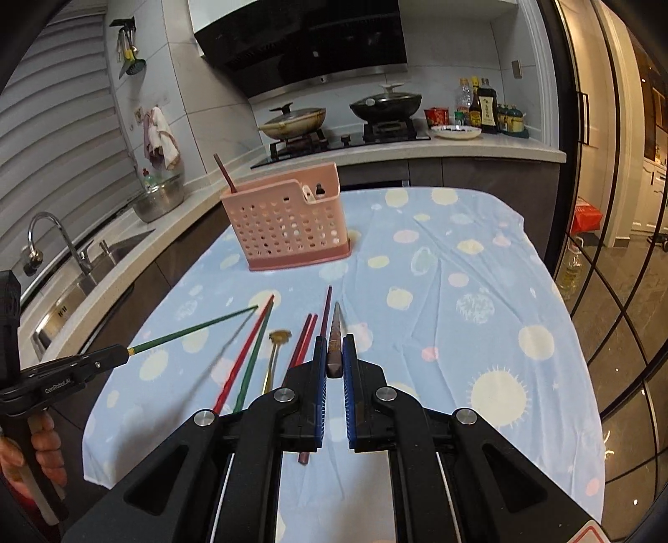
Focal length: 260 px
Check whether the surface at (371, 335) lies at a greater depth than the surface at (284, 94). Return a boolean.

false

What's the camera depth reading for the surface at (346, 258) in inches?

about 16.6 inches

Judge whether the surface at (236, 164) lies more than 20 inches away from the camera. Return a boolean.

true

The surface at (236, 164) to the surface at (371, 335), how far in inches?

about 47.5 inches

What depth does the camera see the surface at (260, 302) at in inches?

about 14.8 inches

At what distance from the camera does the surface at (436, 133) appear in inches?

about 32.0 inches

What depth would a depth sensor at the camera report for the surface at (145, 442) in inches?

about 8.1 inches

